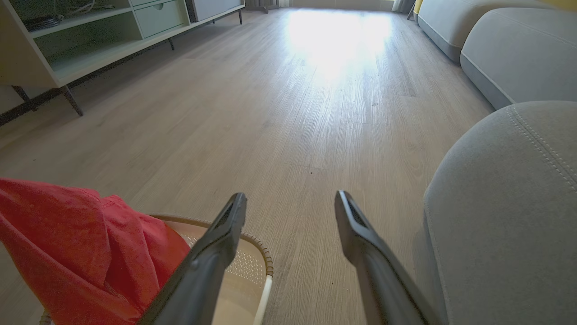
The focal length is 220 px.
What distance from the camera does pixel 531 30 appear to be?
0.752 m

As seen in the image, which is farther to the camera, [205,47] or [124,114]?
[205,47]

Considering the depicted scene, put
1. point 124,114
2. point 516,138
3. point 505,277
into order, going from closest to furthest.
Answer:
point 505,277
point 516,138
point 124,114

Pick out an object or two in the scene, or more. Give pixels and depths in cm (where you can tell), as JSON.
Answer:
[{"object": "seat", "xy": [510, 212], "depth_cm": 24.2}, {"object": "clothing", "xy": [76, 248]}, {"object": "basket", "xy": [246, 262], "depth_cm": 36.9}]

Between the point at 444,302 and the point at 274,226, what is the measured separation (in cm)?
35.9

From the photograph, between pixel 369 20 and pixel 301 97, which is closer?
pixel 301 97

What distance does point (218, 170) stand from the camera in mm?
715

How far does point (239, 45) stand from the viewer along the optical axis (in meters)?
1.764

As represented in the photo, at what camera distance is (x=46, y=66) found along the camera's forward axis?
2.651 feet

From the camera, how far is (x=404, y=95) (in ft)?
3.522

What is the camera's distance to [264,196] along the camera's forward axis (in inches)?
24.86

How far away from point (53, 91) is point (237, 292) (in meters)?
1.569

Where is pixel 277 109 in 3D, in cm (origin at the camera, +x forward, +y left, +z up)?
(100.3, 4.4, 23.6)

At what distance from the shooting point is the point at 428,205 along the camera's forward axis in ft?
1.412

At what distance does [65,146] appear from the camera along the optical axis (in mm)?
844

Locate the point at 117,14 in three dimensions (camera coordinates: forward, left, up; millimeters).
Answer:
(1070, 847, 736)

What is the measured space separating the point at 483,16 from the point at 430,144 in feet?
2.889

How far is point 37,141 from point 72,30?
0.720 metres
